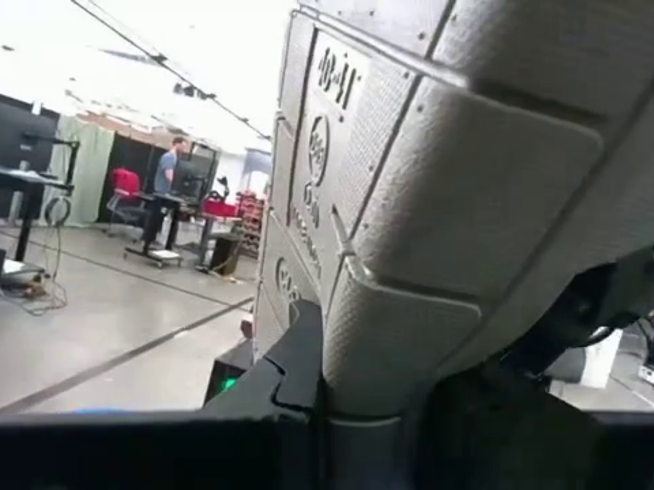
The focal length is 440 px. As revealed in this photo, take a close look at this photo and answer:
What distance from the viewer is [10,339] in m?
2.850

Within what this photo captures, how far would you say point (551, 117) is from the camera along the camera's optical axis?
53 mm

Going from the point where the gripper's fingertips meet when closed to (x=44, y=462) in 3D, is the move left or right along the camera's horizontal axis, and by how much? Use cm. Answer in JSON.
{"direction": "left", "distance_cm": 3.3}

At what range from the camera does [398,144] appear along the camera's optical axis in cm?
6.2

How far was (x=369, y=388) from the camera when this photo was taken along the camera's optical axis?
7.1 centimetres

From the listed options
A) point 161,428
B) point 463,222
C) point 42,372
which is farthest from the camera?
point 42,372

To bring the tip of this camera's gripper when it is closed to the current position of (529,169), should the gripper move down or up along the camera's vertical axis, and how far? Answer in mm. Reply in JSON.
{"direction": "up", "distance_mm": 30}

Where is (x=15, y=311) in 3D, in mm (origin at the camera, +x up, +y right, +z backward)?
(-498, -2338, -3291)

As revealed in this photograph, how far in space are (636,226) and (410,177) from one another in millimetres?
34

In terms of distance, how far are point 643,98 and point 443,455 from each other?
0.056 metres

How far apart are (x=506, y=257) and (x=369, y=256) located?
0.019 m

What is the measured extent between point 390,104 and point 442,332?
0.035 meters

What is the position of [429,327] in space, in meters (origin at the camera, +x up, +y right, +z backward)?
(-0.012, 0.015, -0.066)

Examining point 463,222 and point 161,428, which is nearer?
point 161,428

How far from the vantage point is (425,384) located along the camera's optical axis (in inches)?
2.81

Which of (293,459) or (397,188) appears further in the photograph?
(397,188)

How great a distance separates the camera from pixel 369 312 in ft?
0.216

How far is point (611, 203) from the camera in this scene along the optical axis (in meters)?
0.059

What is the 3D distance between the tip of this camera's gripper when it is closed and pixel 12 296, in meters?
4.279

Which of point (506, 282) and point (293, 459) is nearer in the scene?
point (293, 459)

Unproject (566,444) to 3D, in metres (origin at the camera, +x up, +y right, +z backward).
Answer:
(-0.018, 0.021, -0.039)

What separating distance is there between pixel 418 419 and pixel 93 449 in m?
0.055

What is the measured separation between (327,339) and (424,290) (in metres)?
0.019

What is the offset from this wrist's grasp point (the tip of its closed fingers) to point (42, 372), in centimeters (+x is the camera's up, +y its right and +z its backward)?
(-72.8, -167.6, -245.6)

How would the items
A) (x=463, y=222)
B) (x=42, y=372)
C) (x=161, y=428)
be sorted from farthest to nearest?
(x=42, y=372), (x=463, y=222), (x=161, y=428)

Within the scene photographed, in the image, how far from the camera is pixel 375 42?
73 mm

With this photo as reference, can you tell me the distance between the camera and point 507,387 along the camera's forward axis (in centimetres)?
6.4
